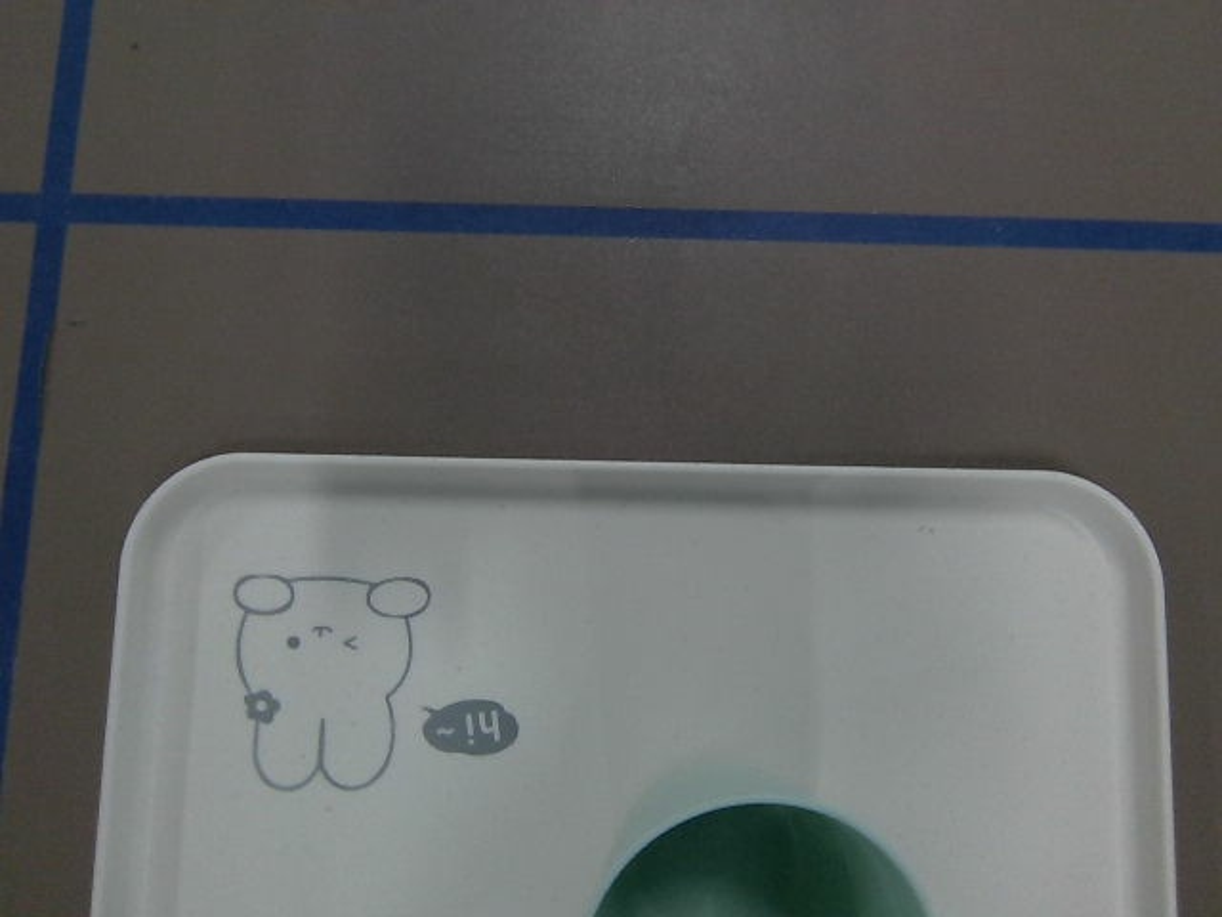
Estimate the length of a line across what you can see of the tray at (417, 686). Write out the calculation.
Real size ≈ 31.8 cm
Edge pixels: (111, 685), (1165, 685)
Size in pixels = 1165 - 111 = 1054 px
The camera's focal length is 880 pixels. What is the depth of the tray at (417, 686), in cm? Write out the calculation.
Distance from the camera = focal length · real size / size in pixels = 880 · 31.8 / 1054 = 26.6 cm
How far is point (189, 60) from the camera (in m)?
0.29
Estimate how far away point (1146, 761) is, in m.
0.27
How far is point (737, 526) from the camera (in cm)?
27.4
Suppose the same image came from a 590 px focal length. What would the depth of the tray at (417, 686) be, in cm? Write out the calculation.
Distance from the camera = focal length · real size / size in pixels = 590 · 31.8 / 1054 = 17.8 cm
